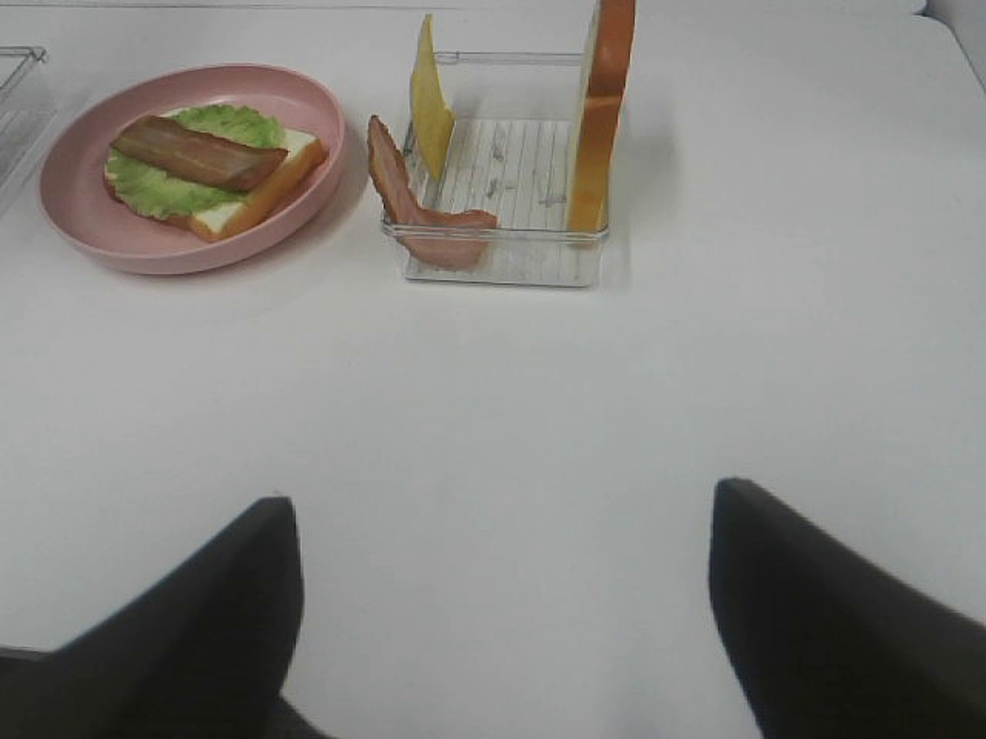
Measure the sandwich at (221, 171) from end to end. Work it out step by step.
True size ≈ 12.5 cm
Opposite edges: (120, 133), (287, 196)
Apparent size = sqrt((287 - 120)^2 + (196 - 133)^2) = 178 px
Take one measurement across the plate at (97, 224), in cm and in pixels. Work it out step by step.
True size ≈ 19.9 cm
Opposite edges: (44, 207), (344, 132)
Apparent size = sqrt((344 - 44)^2 + (207 - 132)^2) = 309 px
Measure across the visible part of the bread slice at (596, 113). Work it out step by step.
True size ≈ 2.3 cm
Opposite edges: (576, 111), (618, 117)
Apparent size = sqrt((618 - 576)^2 + (117 - 111)^2) = 42 px
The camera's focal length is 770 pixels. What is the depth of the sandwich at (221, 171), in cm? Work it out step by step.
Depth = focal length * true size / apparent size = 770 * 12.5 / 178 = 54.1 cm
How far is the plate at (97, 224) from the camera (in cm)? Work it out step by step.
Depth = focal length * true size / apparent size = 770 * 19.9 / 309 = 49.6 cm
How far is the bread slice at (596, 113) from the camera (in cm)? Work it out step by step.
Depth = focal length * true size / apparent size = 770 * 2.3 / 42 = 42.2 cm
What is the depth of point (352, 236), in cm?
51.1
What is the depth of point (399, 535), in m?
0.374
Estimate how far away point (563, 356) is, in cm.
43.8
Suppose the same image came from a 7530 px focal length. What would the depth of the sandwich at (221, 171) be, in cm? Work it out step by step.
Depth = focal length * true size / apparent size = 7530 * 12.5 / 178 = 528.8 cm
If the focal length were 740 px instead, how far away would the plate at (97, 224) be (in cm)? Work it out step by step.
Depth = focal length * true size / apparent size = 740 * 19.9 / 309 = 47.7 cm
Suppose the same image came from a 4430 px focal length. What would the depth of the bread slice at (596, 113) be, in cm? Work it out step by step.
Depth = focal length * true size / apparent size = 4430 * 2.3 / 42 = 242.6 cm
